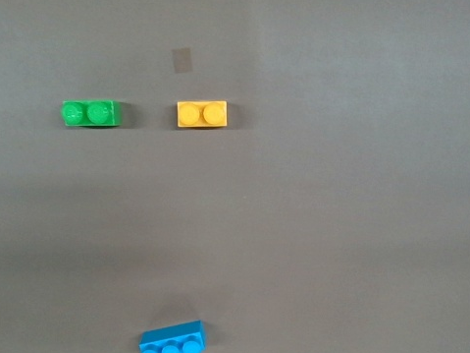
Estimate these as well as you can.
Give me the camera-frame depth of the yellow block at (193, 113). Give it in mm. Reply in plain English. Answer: In camera coordinates, the yellow block at (193, 113) has a depth of 474 mm.
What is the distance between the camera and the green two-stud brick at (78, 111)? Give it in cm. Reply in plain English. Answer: From the lens, the green two-stud brick at (78, 111) is about 46.2 cm away.
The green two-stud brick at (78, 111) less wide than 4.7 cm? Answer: Yes
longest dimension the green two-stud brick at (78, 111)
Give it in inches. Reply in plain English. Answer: The span of the green two-stud brick at (78, 111) along its longest direction is 2.8 in.
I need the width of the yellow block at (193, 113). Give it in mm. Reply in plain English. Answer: Width-wise, the yellow block at (193, 113) comes in at 32 mm.
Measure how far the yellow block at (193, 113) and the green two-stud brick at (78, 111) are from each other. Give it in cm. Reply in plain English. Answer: The estimated distance from the green two-stud brick at (78, 111) to the yellow block at (193, 113) is 14.1 cm.
